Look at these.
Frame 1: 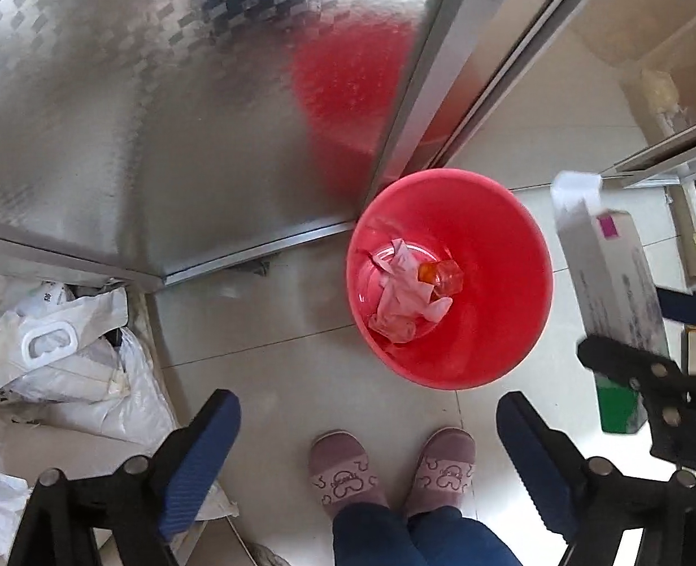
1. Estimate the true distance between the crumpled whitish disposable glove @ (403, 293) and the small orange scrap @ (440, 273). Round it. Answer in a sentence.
A string stretched from the crumpled whitish disposable glove @ (403, 293) to the small orange scrap @ (440, 273) would measure 6 cm.
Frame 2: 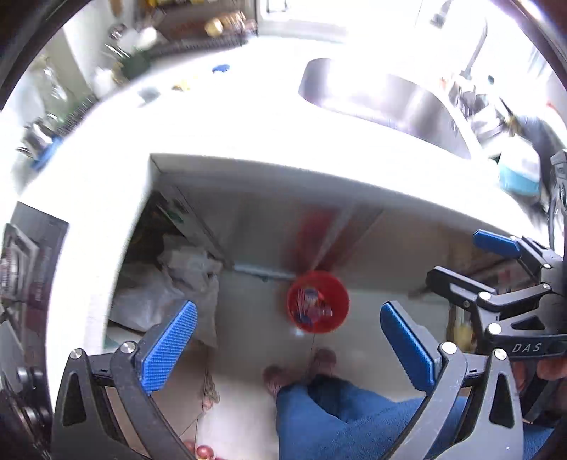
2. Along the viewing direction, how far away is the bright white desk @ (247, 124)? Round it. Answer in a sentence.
In this image, the depth of the bright white desk @ (247, 124) is roughly 27 cm.
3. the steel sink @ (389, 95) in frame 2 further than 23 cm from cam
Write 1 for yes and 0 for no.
1
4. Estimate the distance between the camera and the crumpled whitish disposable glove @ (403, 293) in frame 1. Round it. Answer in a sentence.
Along the camera's viewing axis, the crumpled whitish disposable glove @ (403, 293) in frame 1 is 48 cm out.
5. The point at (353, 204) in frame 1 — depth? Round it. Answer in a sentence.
The z-distance from the camera to the point at (353, 204) in frame 1 is 40 cm.
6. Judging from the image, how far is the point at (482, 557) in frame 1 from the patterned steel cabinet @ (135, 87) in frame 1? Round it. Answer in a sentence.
The vector from the point at (482, 557) in frame 1 to the patterned steel cabinet @ (135, 87) in frame 1 has a length of 54 cm.
